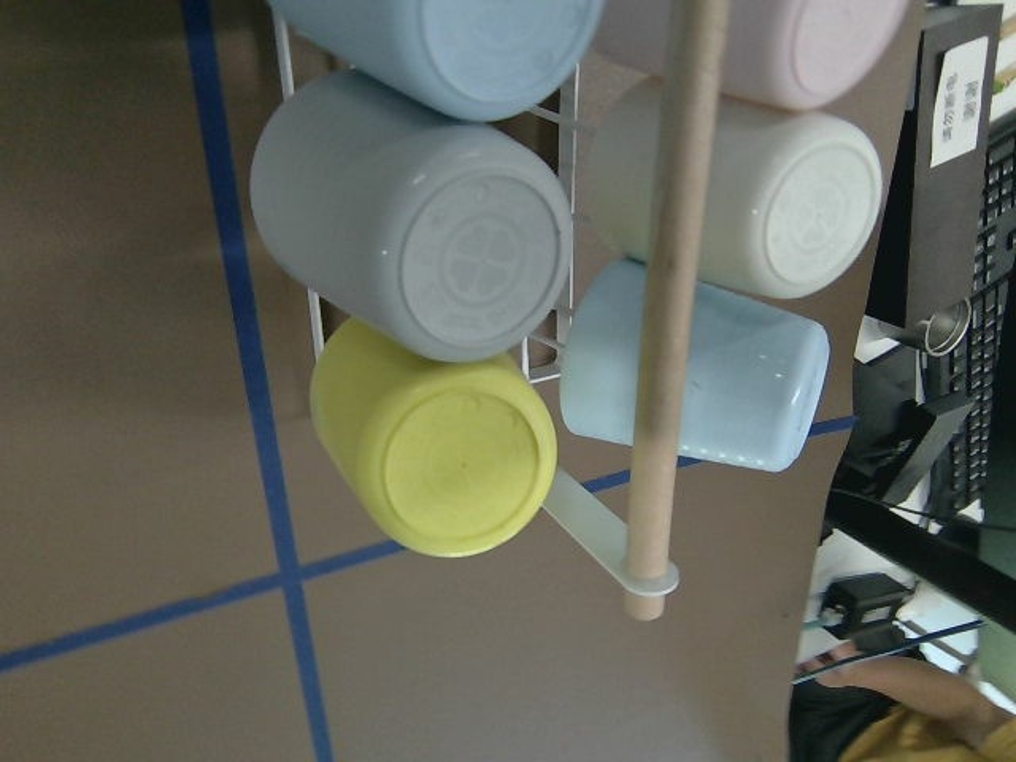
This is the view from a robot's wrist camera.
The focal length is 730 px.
The light blue cup @ (478, 59) lies at roughly 0.166 metres from the camera.
The real-world distance between the light blue cup @ (478, 59) and the white cup @ (418, 218) is approximately 0.038 metres.
The estimated depth of the white cup @ (418, 218) from the camera is 0.168 metres.
The breadth of the white cup @ (418, 218) is about 0.055 metres.
